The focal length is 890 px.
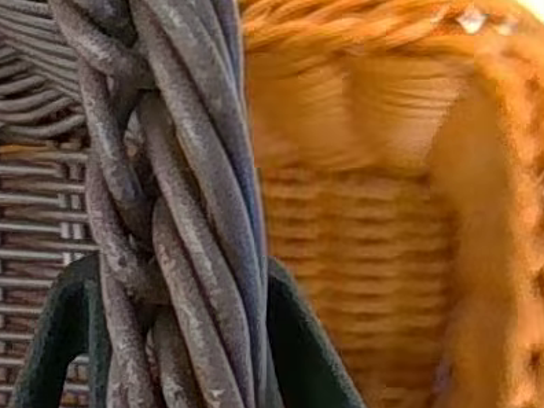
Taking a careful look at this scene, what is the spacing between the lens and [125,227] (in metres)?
0.09

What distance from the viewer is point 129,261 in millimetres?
92

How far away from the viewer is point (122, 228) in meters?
0.09

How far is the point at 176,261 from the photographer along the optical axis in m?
0.09

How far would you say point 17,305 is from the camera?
8.08 inches
